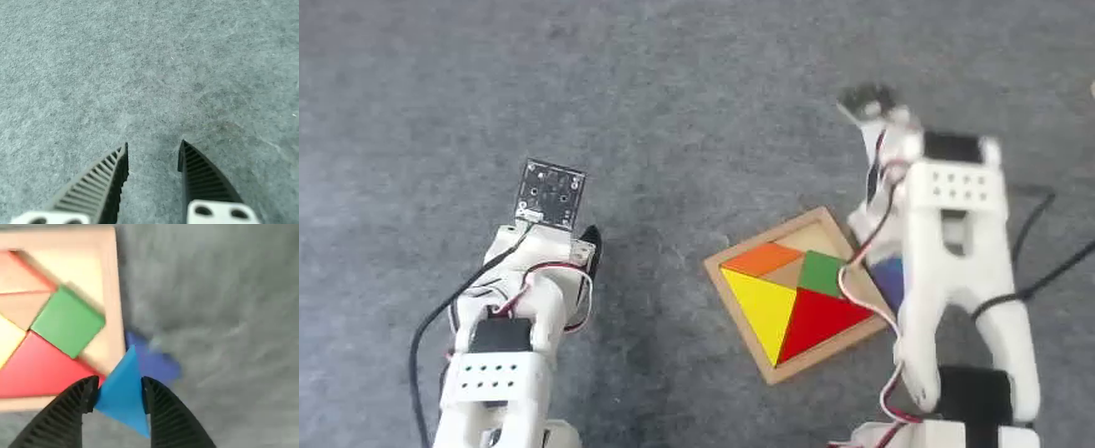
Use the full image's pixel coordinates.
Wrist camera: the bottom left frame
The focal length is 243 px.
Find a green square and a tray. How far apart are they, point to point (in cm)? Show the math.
Green square: pixel (67, 322), depth ≈ 16.9 cm
Tray: pixel (110, 280), depth ≈ 16.0 cm
Difference in the image plane ≈ 4.0 cm
Depth difference = 16.9 - 16.0 = 0.9 cm
Total distance = sqrt(difference in the image plane^2 + depth difference^2) = sqrt(4.0^2 + 0.9^2) = 4.1 cm
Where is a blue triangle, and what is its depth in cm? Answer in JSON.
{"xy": [125, 387], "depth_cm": 12.1}
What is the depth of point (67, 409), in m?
0.101
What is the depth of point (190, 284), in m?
0.170
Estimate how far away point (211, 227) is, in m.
0.154
